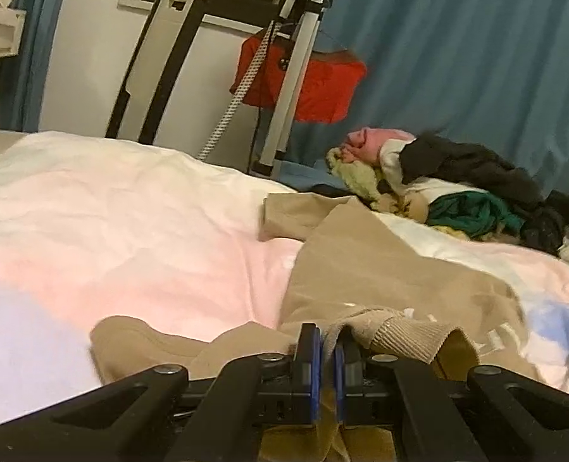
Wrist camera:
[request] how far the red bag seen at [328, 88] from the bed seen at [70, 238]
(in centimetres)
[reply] That's roughly 98.9 centimetres.
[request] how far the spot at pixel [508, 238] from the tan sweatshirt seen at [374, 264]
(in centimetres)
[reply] That's roughly 100.8 centimetres.
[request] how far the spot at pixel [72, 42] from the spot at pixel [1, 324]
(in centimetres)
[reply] That's roughly 163.8 centimetres.
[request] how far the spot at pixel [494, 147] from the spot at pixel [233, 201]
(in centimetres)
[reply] That's roughly 136.5 centimetres.
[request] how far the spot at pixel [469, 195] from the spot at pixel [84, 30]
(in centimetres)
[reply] That's roughly 146.0 centimetres.
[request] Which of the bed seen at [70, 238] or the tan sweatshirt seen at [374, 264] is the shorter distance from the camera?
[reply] That's the bed.
